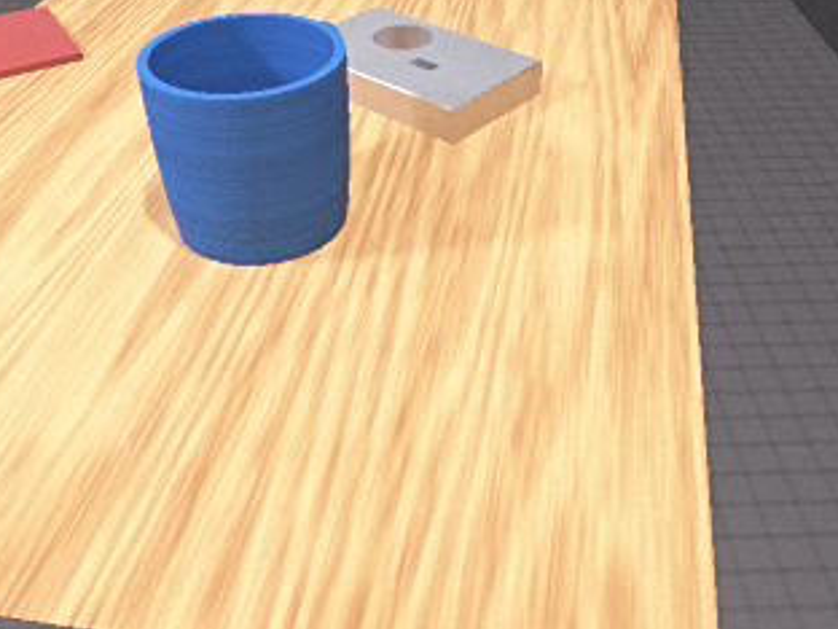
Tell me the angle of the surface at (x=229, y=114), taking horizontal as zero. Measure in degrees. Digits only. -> 89
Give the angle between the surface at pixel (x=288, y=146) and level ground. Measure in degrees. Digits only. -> 89
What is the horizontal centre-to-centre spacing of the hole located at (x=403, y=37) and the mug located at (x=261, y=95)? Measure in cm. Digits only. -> 14
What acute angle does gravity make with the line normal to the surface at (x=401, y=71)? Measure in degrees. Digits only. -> 1
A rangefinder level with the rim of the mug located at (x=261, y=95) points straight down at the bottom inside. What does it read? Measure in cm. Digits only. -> 6
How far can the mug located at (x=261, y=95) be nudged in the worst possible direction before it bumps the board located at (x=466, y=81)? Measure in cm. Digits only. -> 3
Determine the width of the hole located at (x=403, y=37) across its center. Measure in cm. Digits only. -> 3
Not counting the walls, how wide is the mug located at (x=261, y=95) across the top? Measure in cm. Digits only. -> 6
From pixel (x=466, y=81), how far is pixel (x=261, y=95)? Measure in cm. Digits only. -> 14
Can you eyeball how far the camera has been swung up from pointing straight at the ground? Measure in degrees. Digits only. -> 51
